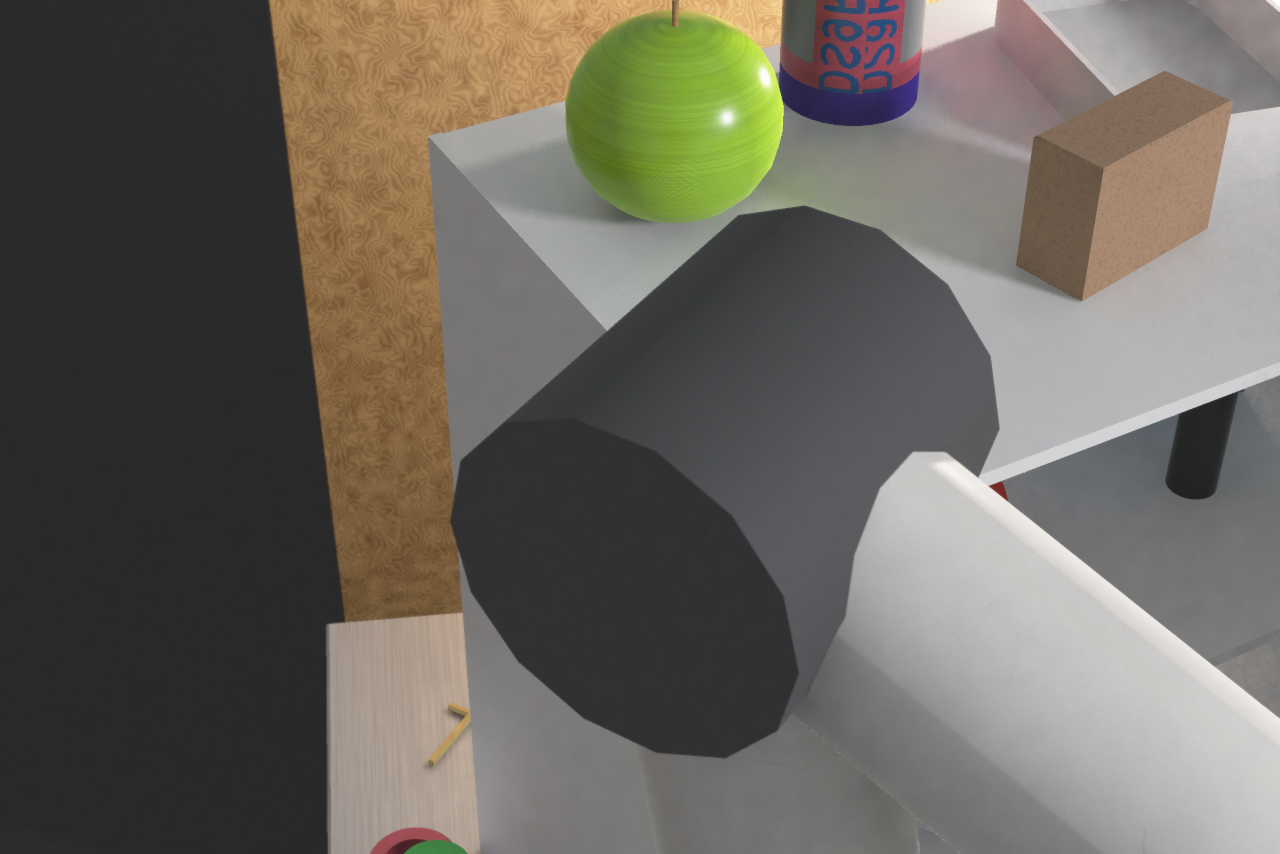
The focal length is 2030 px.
1. Distance, the box at (1122,184) to the surface at (322,272)?
32.6 inches
2. Not the pixel distance, the real one: how far is the surface at (360,309) from the hex key at (453,734)?
16.1 inches
3. For this image, determine the depth of the hex key at (453,734).
45.9 inches
4. From where this photo was taken, how far away is the surface at (360,309)?
57.7 inches
